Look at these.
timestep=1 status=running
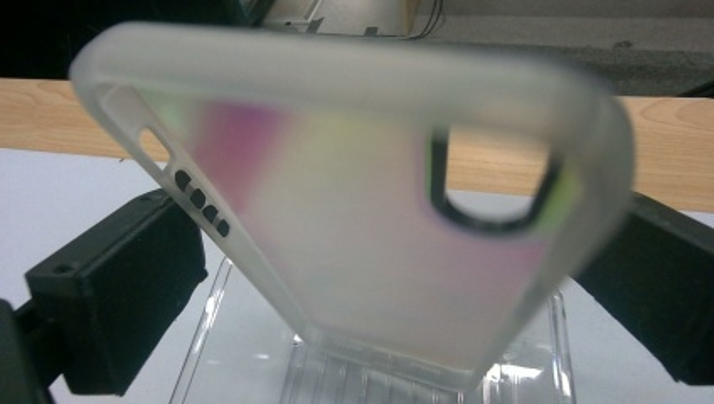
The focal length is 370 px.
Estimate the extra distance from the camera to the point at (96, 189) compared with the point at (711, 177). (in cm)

3.7 centimeters

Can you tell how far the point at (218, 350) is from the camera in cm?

17.7 centimeters

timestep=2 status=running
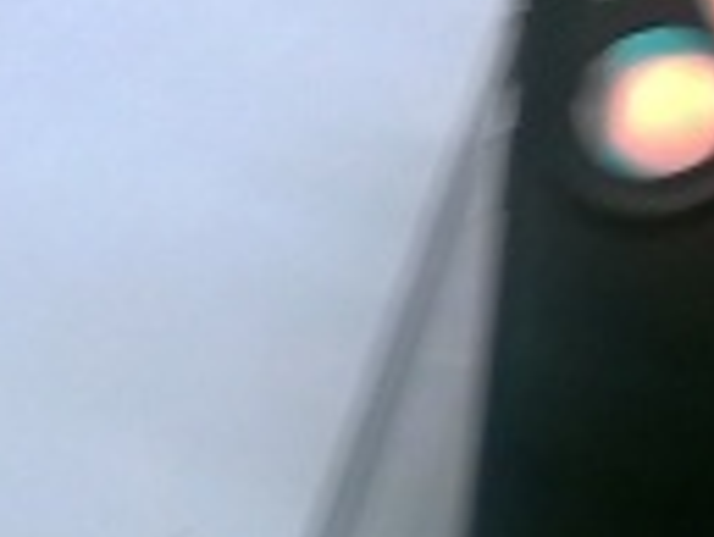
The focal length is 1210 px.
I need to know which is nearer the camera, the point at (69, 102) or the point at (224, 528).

the point at (224, 528)

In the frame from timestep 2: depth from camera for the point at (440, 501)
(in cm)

20.6 centimeters

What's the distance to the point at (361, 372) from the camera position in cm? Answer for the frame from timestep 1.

16.0 centimeters

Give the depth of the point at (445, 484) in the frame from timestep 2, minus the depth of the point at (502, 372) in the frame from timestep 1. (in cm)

5.5 centimeters

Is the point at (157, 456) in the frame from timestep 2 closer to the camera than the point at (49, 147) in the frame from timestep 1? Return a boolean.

true

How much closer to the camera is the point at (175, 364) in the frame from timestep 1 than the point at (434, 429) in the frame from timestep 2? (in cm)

3.7 centimeters

